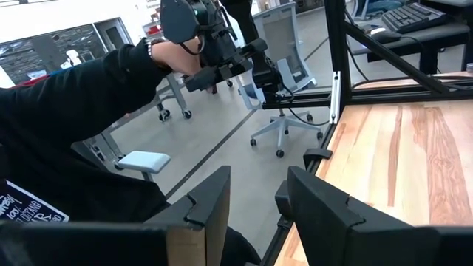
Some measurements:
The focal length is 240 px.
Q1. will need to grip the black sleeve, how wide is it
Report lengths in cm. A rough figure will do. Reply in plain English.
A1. 12 centimeters

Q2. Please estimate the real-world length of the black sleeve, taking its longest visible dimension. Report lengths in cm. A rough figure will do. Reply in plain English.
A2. It's about 27 centimeters long.

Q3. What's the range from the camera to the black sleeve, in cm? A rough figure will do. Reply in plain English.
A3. 42 centimeters, roughly.

